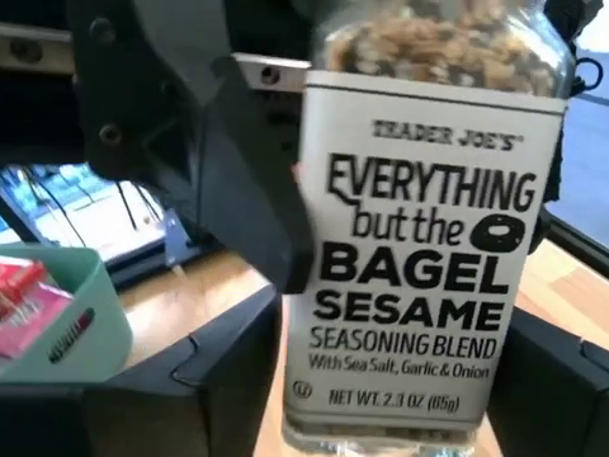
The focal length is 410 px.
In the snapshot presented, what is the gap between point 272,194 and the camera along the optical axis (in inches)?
2.91

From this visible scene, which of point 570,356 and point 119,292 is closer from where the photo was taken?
point 570,356

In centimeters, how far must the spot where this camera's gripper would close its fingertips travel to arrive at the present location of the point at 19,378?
37.3

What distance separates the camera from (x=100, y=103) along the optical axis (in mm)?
101

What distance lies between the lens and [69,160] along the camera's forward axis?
0.12m

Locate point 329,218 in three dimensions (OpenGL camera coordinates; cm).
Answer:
(0.4, 0.2, -7.0)

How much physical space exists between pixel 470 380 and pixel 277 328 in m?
0.04

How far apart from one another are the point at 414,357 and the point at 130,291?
1.903 ft

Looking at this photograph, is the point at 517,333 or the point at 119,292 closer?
the point at 517,333

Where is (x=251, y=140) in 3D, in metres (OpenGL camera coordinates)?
(-0.010, 0.017, -0.079)

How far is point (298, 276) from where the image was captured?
0.07m

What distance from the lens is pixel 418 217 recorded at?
69 millimetres

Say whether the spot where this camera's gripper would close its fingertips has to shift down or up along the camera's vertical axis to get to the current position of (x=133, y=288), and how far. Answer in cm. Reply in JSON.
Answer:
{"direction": "down", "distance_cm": 6.5}

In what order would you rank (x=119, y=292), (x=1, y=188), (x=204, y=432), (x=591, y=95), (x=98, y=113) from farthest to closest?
(x=591, y=95) > (x=1, y=188) > (x=119, y=292) > (x=98, y=113) > (x=204, y=432)

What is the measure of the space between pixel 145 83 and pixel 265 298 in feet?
0.19

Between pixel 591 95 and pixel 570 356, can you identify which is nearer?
pixel 570 356

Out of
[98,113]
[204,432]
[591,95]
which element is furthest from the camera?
[591,95]

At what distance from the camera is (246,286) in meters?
0.52

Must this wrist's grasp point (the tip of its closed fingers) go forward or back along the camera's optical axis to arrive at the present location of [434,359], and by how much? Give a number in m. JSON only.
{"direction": "back", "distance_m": 0.031}

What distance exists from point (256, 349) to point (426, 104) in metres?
0.06

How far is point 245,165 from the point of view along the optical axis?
7.7cm

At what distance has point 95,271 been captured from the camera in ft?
1.40

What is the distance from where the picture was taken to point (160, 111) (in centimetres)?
10.5

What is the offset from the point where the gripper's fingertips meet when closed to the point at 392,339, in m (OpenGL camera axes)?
(-0.001, -0.001, 0.032)

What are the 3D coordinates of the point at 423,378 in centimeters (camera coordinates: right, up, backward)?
(2.3, -3.0, -7.9)

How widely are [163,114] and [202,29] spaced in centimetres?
2.5
